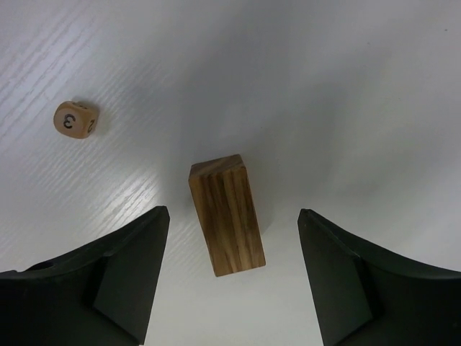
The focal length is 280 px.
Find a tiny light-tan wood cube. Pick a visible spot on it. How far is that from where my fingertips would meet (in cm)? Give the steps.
Where the fingertips would meet: pixel (230, 217), depth ≈ 14.9 cm
Tiny light-tan wood cube: pixel (75, 119), depth ≈ 14.0 cm
Forward = object depth − fingertip depth = 14.0 − 14.9 = -0.9 cm
Right of the fingertips ≈ -7.7 cm
Down from the fingertips ≈ -5.0 cm
Straight-line distance = √(forward² + right² + down²) = √((-0.9)² + (-7.7)² + (-5.0)²) = 9.2 cm
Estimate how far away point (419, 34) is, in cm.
15.5
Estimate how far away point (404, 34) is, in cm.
15.4
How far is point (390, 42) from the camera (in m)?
0.155
